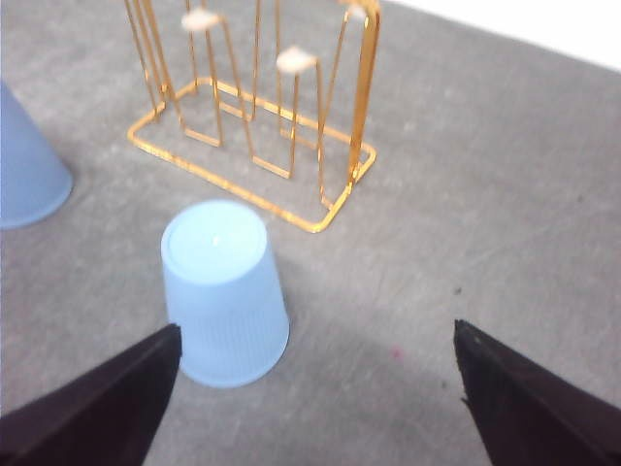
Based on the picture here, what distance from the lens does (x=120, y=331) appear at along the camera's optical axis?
0.315m

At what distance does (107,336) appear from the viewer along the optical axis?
31.2 cm

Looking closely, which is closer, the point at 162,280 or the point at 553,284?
the point at 162,280

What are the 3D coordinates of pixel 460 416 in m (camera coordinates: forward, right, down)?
(0.295, 0.095, 0.123)

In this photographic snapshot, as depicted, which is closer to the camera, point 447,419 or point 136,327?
point 447,419

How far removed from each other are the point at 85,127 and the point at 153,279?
0.209 meters

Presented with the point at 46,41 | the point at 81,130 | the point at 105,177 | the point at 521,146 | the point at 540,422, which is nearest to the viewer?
the point at 540,422

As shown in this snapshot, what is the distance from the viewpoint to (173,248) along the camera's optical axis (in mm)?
234

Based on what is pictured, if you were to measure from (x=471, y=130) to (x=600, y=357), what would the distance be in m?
0.266

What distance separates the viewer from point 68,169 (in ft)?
1.355

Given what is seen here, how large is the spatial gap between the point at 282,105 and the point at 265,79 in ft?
0.180

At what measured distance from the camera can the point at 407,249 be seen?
0.379 metres

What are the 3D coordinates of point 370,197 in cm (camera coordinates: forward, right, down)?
(41.6, 4.9, -3.2)

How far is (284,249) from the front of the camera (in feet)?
1.217

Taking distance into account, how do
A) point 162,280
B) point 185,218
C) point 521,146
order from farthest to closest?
point 521,146 → point 162,280 → point 185,218

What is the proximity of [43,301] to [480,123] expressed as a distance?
460mm

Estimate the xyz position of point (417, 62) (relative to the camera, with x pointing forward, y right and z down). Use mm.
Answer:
(575, 129, -221)

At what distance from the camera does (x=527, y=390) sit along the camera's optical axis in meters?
0.089

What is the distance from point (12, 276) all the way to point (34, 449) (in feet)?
1.082

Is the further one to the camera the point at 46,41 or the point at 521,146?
the point at 46,41

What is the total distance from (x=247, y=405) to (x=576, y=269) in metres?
0.294

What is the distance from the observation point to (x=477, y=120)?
0.505 m

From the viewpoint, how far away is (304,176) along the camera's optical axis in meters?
0.429
